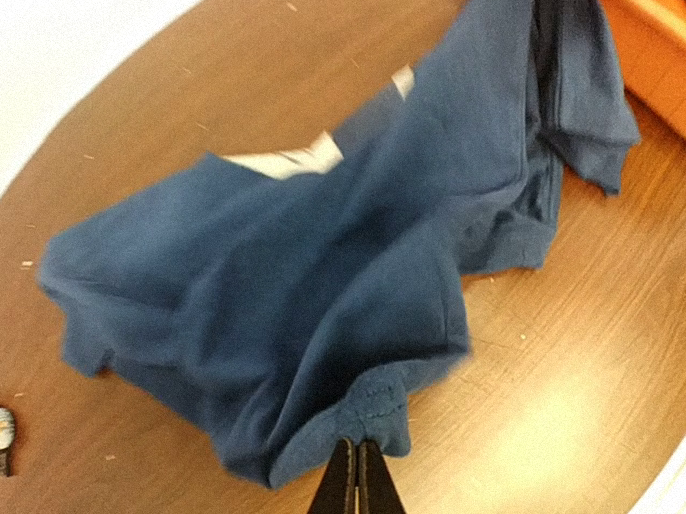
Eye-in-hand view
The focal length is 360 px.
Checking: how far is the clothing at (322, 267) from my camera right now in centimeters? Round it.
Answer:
22 centimeters
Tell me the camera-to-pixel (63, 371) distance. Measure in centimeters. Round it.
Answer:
25 centimeters
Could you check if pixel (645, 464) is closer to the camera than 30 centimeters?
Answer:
Yes
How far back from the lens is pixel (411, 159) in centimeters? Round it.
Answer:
20 centimeters
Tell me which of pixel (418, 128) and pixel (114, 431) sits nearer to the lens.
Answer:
Pixel (418, 128)
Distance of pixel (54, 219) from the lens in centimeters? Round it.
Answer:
31 centimeters
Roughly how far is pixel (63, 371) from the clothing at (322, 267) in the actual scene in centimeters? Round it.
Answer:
26 centimeters
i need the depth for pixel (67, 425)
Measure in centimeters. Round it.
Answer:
24 centimeters
